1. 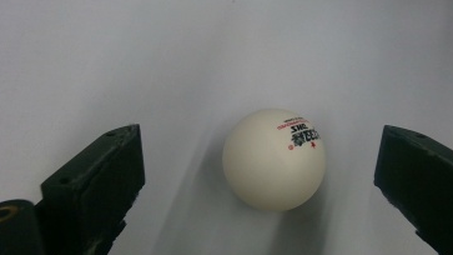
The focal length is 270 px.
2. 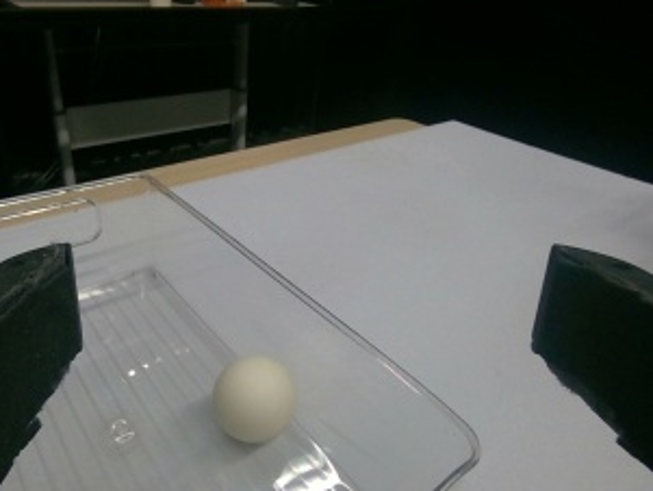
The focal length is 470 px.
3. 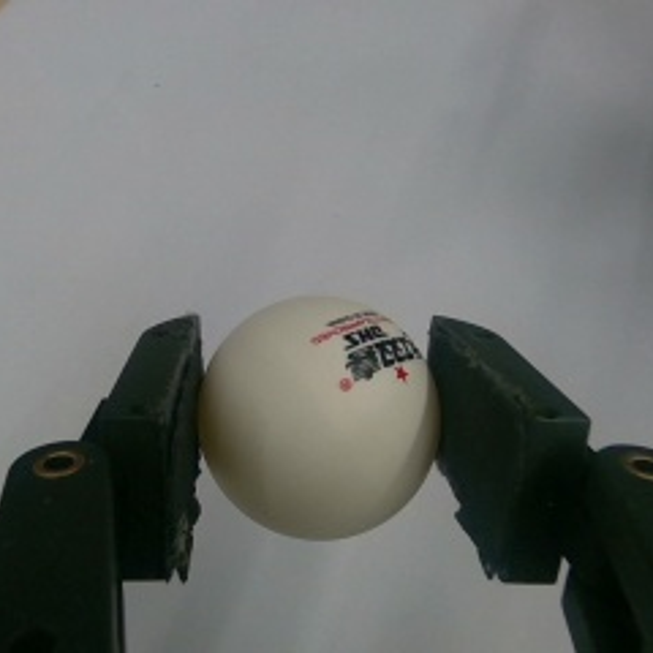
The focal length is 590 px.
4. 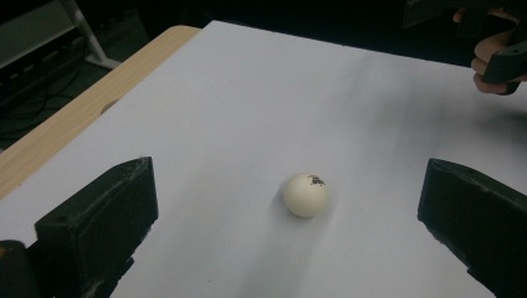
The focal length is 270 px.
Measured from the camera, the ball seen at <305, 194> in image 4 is 23.1 cm away.
